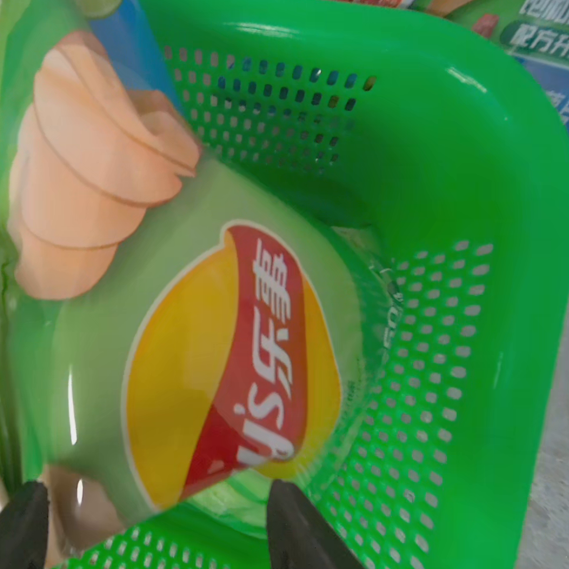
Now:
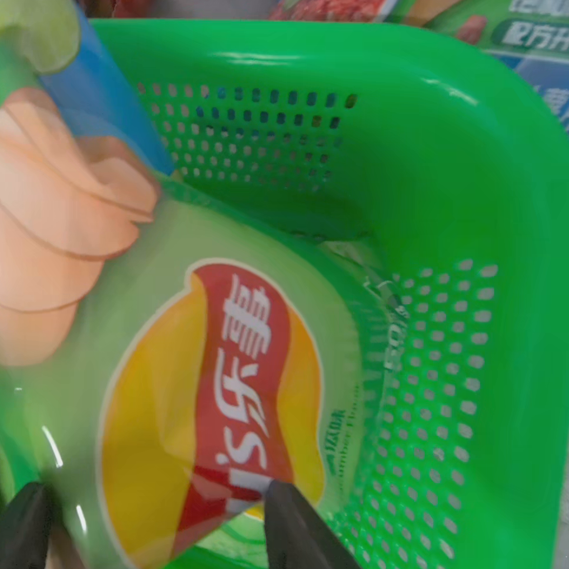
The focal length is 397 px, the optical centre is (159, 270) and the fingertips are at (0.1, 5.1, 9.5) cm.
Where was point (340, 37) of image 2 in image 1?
[367, 18]
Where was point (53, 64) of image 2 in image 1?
[99, 10]
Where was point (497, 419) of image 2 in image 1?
[482, 395]
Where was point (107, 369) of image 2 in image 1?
[141, 311]
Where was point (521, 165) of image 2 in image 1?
[522, 153]
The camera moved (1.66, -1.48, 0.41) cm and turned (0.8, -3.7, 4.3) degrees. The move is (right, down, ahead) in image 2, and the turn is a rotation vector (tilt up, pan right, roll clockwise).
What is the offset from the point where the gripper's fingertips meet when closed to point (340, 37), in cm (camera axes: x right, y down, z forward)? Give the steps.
Match in image 1: (367, 18)
Lens distortion: small
Without the rotation = (367, 18) rotated by (-0.8, 3.7, -4.3) degrees = (379, 1)
Parallax in x = 379 - 340 = 39 px
Pixels from centre = 379 - 159 = 220 px
Depth = (focal length · move right - pixels from centre · move ahead) / parallax = (397 · 1.66 - 220 · 0.41) / 39 = (659.02 - 90.2) / 39 = 568.82 / 39 = 14.6 cm
Right of the camera ≈ 6.7 cm
Down from the camera ≈ -8.0 cm
Offset = (right, down, depth) - fingertips = (6.7, -8.0, 14.6) - (0.1, 5.1, 9.5) = (6.6, -13.1, 5.1) cm
Would closing now pinch that exact spot? no
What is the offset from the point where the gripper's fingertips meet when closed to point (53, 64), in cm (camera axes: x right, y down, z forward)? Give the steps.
Match in image 1: (99, 10)
Lens distortion: small
Without the rotation = (99, 10) rotated by (-0.8, 3.7, -4.3) degrees = (107, 24)
Parallax in x = 107 - 53 = 54 px
Pixels from centre = 107 - 159 = -52 px
Depth = (focal length · move right - pixels from centre · move ahead) / parallax = (397 · 1.66 - (-52) · 0.41) / 54 = (659.02 - (-21.32)) / 54 = 680.34 / 54 = 12.6 cm
Right of the camera ≈ -3.4 cm
Down from the camera ≈ -6.1 cm
Offset = (right, down, depth) - fingertips = (-3.4, -6.1, 12.6) - (0.1, 5.1, 9.5) = (-3.5, -11.2, 3.1) cm
Would closing now pinch that exact spot? no
